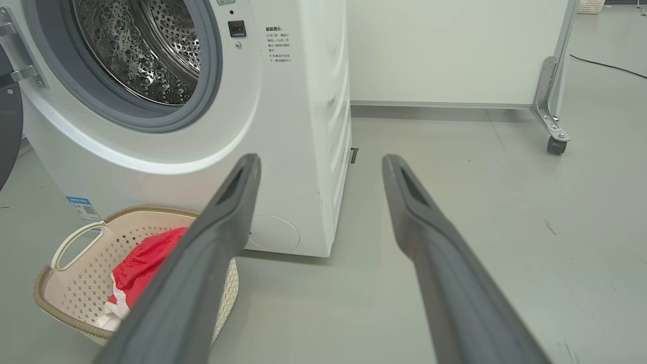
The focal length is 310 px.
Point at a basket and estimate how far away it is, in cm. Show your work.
Pixel: (73, 286)
Edge pixels: (62, 322), (146, 206)
Apparent span = sqrt((146 - 62)^2 + (322 - 206)^2) = 143 px
Physical span ≈ 24.0 cm
Distance from the camera = focal length * physical span / apparent span = 310 * 24.0 / 143 = 52.0 cm
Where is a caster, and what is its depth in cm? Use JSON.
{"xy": [555, 145], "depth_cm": 85.0}
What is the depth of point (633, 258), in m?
0.57
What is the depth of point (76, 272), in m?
0.55
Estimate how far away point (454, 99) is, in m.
1.01
